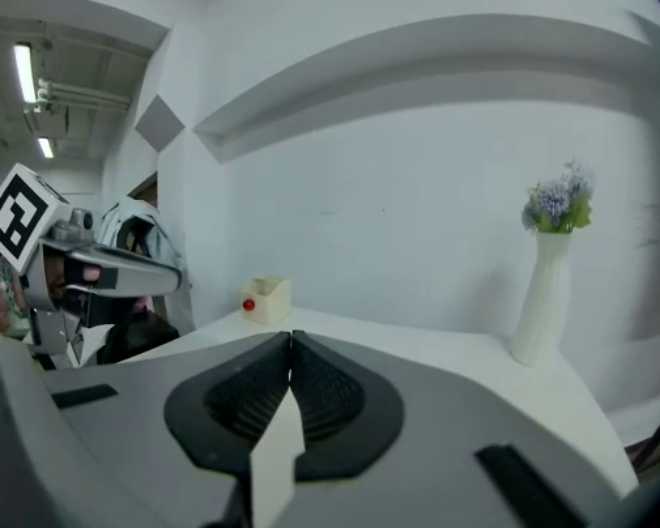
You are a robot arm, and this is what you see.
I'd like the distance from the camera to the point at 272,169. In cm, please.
Looks like 69.8 cm.
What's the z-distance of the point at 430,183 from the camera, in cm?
The point at 430,183 sits about 50.5 cm away.
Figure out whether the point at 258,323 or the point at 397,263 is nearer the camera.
I'd say the point at 258,323.
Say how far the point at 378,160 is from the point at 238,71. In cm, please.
The distance is about 63.2 cm.
